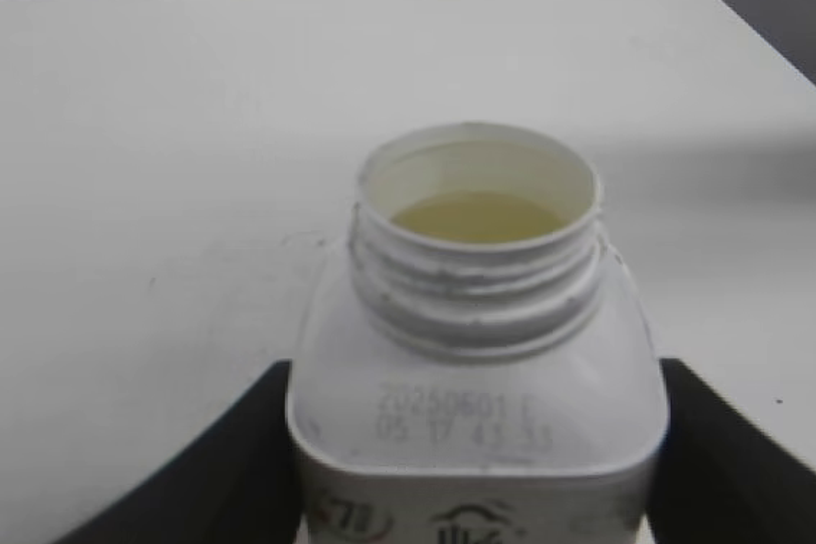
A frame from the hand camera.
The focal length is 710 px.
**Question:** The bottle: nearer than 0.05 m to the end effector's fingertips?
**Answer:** Yep

